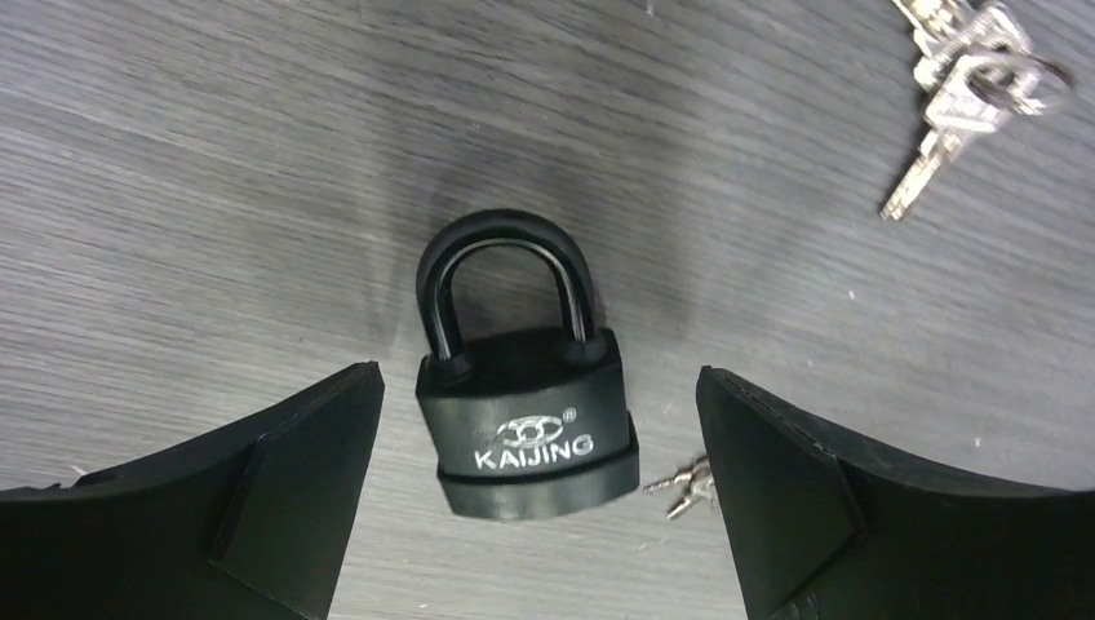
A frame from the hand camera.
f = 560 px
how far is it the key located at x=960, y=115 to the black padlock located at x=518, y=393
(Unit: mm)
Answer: 117 mm
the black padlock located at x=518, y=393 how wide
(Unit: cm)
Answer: 5.2 cm
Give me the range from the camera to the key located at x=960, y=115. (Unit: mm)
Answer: 121 mm
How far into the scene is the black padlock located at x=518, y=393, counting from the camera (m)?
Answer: 0.135 m
